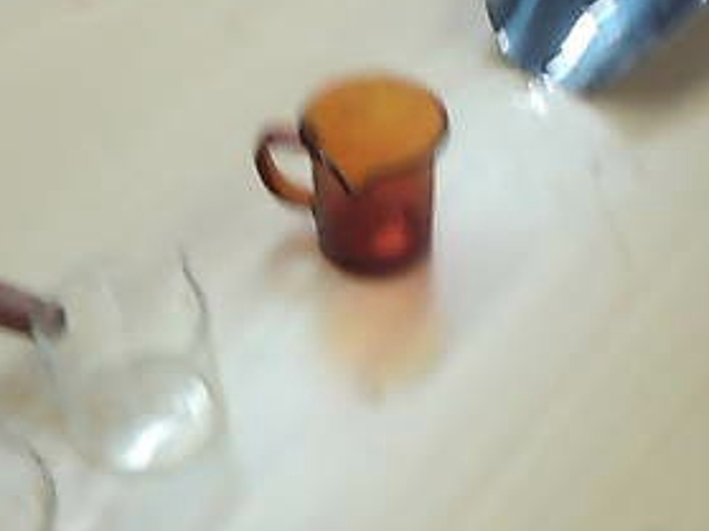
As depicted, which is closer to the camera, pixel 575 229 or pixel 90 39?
pixel 575 229

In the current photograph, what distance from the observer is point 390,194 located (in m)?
0.445

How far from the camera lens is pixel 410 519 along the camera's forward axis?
0.403 m

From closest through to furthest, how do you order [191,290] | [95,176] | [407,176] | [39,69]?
[407,176] → [191,290] → [95,176] → [39,69]

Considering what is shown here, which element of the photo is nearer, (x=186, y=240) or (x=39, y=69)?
(x=186, y=240)

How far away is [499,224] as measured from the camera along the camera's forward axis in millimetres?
501

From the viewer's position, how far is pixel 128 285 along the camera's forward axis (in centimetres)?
48.1

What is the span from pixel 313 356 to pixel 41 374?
10.6 cm

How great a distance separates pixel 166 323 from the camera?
18.36 inches

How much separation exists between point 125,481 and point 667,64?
333mm

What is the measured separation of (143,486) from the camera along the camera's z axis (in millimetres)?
415

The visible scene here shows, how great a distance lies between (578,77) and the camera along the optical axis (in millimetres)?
555

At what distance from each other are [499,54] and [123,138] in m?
0.188

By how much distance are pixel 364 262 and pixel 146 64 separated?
17.8cm

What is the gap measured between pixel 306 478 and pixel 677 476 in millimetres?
135

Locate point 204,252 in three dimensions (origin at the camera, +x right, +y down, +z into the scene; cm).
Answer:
(-6.4, -0.5, 49.2)

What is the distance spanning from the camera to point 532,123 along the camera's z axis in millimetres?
544

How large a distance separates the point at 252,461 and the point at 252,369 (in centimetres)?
4.3

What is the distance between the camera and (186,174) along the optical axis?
1.725ft

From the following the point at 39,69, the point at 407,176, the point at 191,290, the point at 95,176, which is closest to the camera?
the point at 407,176

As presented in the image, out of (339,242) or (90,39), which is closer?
(339,242)

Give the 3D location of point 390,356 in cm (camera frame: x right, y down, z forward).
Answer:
(1.4, 3.6, 45.3)

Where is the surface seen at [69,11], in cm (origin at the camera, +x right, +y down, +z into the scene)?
(-14.6, -13.0, 60.8)
